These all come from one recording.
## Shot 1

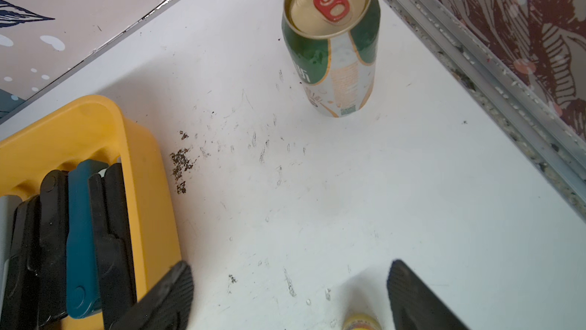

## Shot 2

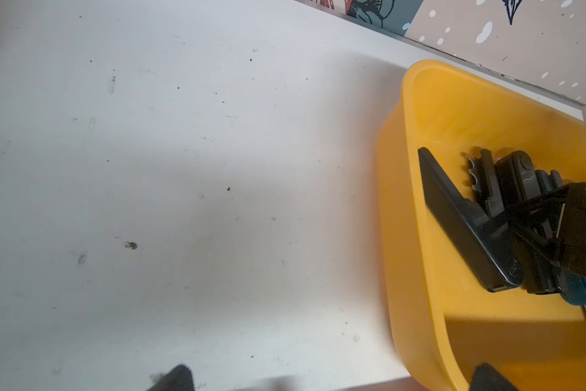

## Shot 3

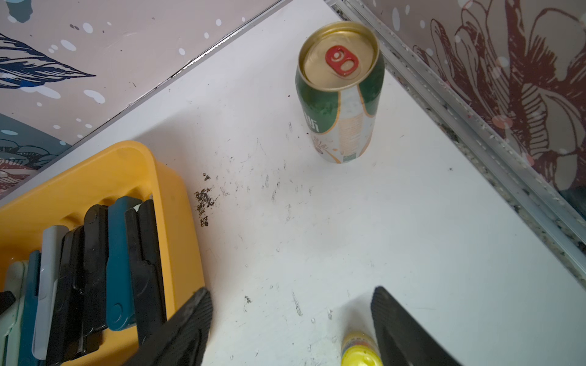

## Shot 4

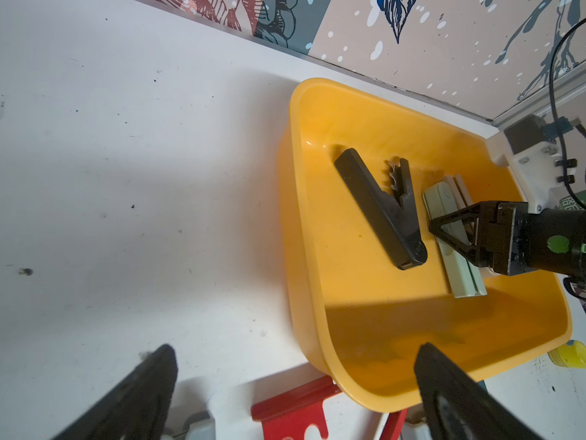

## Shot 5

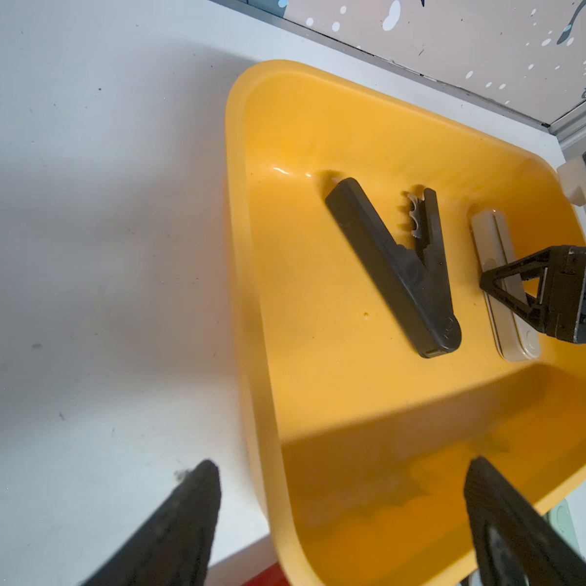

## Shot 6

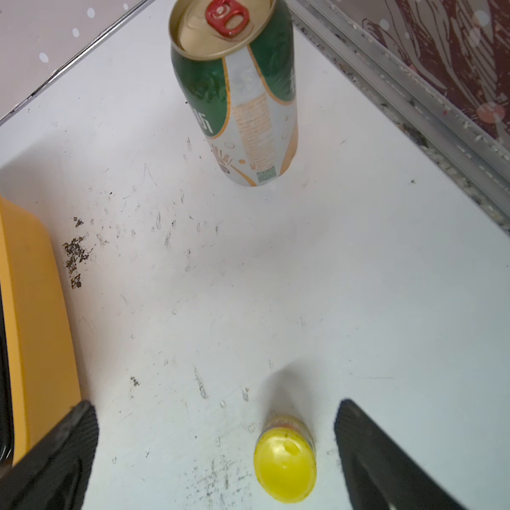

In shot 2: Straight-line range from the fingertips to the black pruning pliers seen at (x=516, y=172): 0.291 meters.
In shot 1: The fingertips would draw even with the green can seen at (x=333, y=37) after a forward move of 0.090 meters.
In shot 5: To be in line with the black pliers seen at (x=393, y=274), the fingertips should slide 0.037 meters right.
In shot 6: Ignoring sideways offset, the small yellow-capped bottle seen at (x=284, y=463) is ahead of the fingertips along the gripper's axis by 0.027 meters.
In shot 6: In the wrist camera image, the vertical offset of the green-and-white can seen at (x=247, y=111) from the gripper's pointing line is 0.082 meters up.
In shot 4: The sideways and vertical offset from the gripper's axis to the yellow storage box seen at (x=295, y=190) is 0.001 meters right and 0.023 meters up.
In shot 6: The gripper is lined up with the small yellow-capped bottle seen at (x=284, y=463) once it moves 0.035 meters right and 0.075 meters down.
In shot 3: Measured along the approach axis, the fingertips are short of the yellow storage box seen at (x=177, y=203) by 0.126 meters.
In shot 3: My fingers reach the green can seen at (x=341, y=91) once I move 0.030 meters right, 0.076 meters up and 0.081 meters forward.
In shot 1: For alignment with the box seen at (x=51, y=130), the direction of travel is left.
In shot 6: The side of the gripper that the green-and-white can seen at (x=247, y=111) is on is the right.
